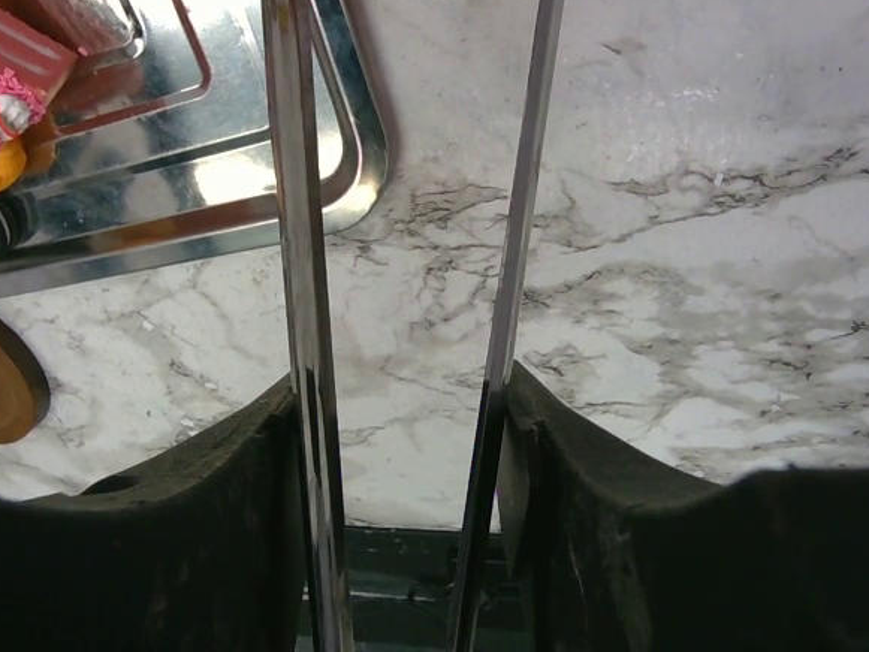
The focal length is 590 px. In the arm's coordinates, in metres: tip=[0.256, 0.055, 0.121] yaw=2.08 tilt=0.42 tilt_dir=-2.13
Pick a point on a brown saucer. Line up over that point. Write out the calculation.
Brown saucer: pixel (2, 391)
Spot straight below the gripper: (469, 213)
Gap right in the image ~ -0.270 m
Gap up in the image ~ -0.127 m
Image right, in the arm's axes = (cos(yaw), sin(yaw)) = (cos(2.08), sin(2.08)) = (-0.487, 0.873)
Image up, in the arm's axes = (-sin(yaw), cos(yaw)) = (-0.873, -0.487)
Move = gap right * image right + gap up * image up = -0.270 * (-0.487, 0.873) + (-0.127) * (-0.873, -0.487) = (0.242, -0.174) m
Goal = tip + move = (0.256, 0.055) + (0.242, -0.174) = (0.498, -0.119) m
Distance to move = sqrt(0.242**2 + (-0.174)**2) = 0.298 m
Lined up to begin with (within 0.02 m)? 0.298 >= 0.02, so no
